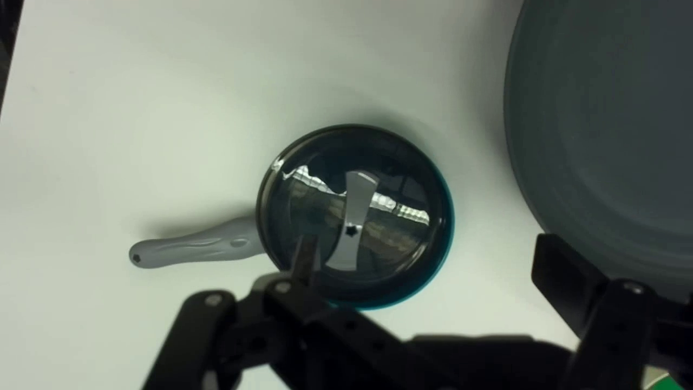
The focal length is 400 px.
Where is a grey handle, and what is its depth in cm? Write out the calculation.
Location: (361, 180)
Opposite edges: (341, 269), (364, 171)
Size in the image = √((364 - 341)² + (269 - 171)²) = 101 px
True size ≈ 6.4 cm
Depth = focal length · true size / size in the image = 400 · 6.4 / 101 = 25.3 cm
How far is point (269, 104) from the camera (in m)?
0.253
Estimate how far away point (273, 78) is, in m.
0.248
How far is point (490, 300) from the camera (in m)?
0.270
